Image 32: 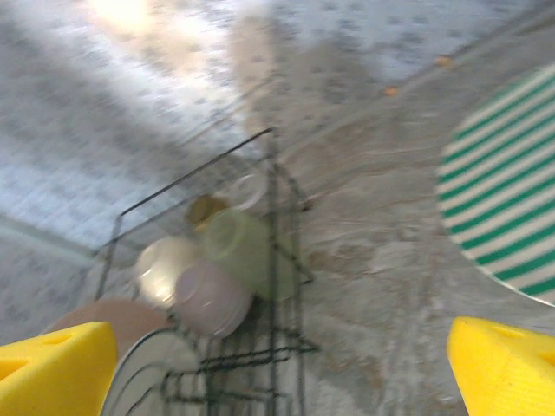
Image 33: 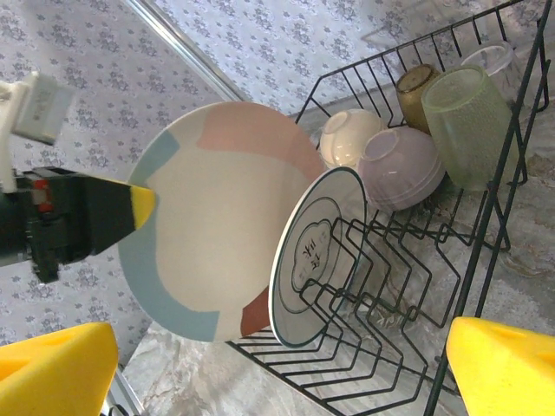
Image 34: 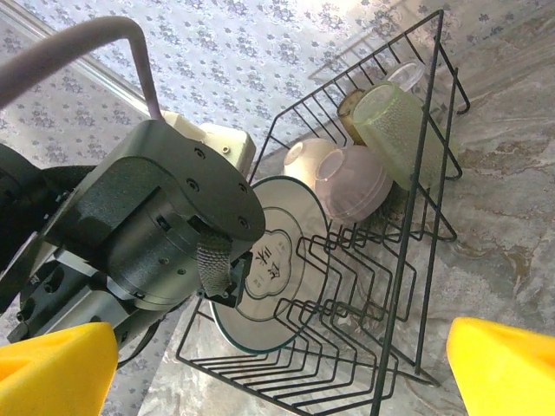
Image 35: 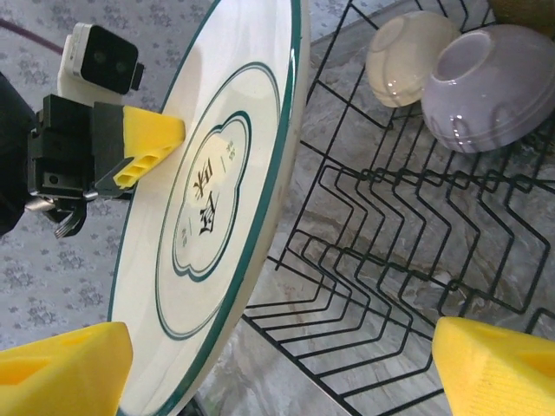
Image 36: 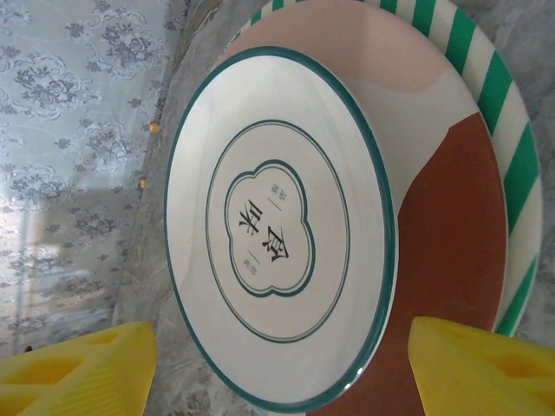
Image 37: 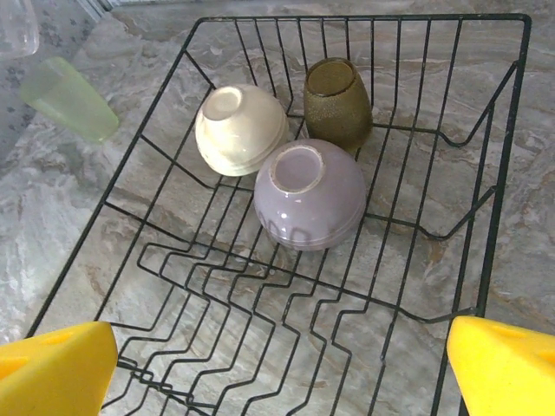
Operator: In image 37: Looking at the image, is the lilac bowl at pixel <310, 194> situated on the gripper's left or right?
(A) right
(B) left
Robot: (A) right
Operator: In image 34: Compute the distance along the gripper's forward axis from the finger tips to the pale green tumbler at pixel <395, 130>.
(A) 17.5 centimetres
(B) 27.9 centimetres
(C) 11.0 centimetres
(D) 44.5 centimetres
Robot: (B) 27.9 centimetres
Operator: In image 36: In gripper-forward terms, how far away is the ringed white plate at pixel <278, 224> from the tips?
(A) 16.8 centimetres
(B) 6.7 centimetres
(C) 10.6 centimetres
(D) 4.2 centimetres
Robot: (C) 10.6 centimetres
